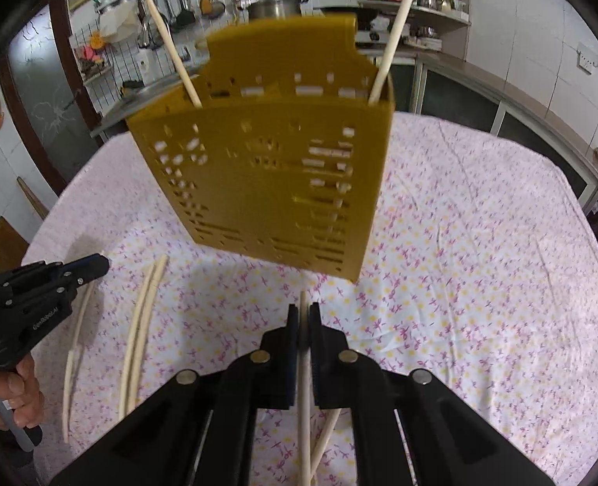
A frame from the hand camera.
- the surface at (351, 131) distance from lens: 0.086 m
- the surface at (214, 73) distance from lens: 0.144 m
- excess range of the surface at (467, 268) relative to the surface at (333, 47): 0.055 m
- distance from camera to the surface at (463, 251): 0.177 m
